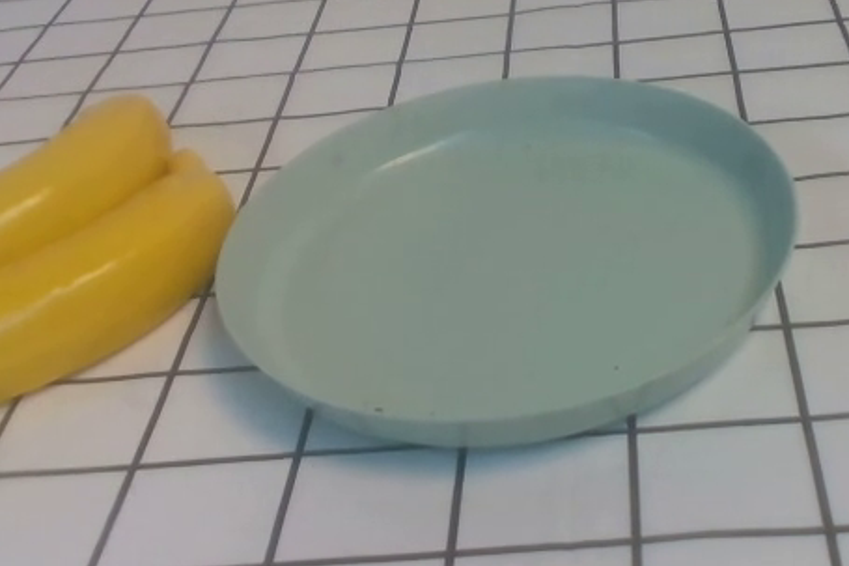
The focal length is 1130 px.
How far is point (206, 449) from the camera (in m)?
0.34
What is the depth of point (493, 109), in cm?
45.1
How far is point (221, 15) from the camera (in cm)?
58.8
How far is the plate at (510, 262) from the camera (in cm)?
37.5
